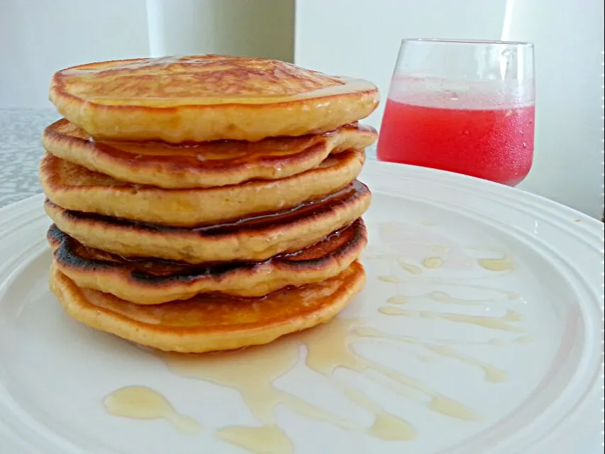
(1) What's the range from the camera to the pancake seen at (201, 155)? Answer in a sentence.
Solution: It's roughly 0.288 metres from the lens.
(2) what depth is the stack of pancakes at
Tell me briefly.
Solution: 0.288 metres, roughly.
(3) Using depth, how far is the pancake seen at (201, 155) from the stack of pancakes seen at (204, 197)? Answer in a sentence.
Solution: They're about 0.014 metres apart.
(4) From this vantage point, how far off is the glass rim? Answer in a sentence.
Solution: It's roughly 0.458 metres from the lens.
